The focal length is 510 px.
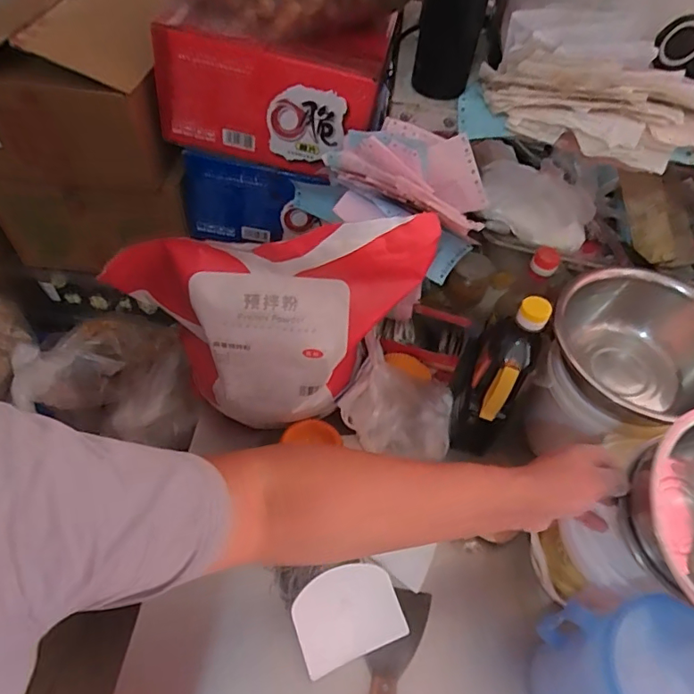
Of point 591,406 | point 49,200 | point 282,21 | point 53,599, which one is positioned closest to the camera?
point 53,599

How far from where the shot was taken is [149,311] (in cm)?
95.7

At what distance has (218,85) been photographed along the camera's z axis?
1.976 ft

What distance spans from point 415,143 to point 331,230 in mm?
191

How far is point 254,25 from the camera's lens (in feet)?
1.84

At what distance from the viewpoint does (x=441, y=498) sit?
0.41 meters

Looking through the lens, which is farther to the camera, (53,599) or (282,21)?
(282,21)

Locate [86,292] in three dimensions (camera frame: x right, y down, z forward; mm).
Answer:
(-460, -97, 909)

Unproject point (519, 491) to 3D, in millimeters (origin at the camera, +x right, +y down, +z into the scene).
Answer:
(146, 122, 435)

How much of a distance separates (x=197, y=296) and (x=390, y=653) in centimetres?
45.3

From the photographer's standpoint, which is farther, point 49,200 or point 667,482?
point 49,200

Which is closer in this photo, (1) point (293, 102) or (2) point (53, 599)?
(2) point (53, 599)

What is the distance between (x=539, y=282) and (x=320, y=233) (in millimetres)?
451

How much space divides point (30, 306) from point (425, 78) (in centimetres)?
75.0

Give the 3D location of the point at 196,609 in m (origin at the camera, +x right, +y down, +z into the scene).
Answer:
(-0.184, 0.322, 0.629)

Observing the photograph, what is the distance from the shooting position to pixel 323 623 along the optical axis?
1.928 feet

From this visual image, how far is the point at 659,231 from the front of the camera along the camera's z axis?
30.14 inches

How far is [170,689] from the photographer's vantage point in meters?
0.59

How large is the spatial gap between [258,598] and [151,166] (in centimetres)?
57.3

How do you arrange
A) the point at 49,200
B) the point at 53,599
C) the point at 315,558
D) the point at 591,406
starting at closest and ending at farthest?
the point at 53,599
the point at 315,558
the point at 591,406
the point at 49,200

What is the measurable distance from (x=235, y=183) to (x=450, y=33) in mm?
316

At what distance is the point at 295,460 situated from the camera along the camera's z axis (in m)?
0.40

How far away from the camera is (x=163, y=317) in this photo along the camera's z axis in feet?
3.16
